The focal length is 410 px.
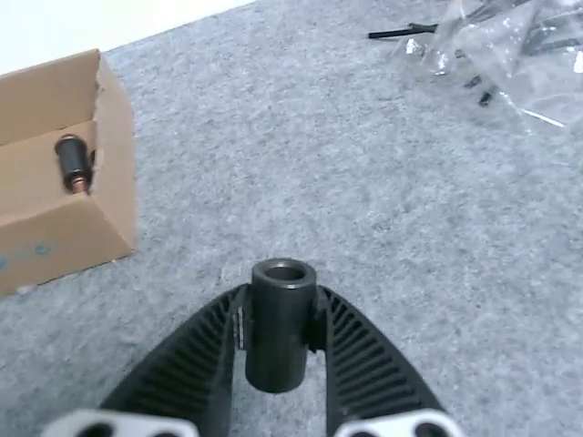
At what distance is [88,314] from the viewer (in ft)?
0.709

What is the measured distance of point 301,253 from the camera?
22.0cm

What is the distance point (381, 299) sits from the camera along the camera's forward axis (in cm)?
19.8

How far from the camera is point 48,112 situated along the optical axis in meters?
0.310

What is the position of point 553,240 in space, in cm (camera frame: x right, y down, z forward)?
(12.5, 1.1, 20.4)

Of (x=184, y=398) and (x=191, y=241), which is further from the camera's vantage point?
(x=191, y=241)

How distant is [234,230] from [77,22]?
0.926 feet

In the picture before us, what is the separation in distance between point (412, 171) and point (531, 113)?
3.42 inches

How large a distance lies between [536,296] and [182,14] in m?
0.387

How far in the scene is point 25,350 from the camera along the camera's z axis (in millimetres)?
209

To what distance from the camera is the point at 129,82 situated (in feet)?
1.158

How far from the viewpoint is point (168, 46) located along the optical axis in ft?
1.250

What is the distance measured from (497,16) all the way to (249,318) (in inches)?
10.54

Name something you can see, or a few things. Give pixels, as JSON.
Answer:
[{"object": "clear plastic bag", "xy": [510, 55]}]

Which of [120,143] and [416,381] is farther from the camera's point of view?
[120,143]

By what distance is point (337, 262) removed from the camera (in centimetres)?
21.4

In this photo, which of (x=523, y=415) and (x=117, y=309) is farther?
(x=117, y=309)

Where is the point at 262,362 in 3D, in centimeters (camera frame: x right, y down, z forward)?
(-1.2, 4.4, 12.7)
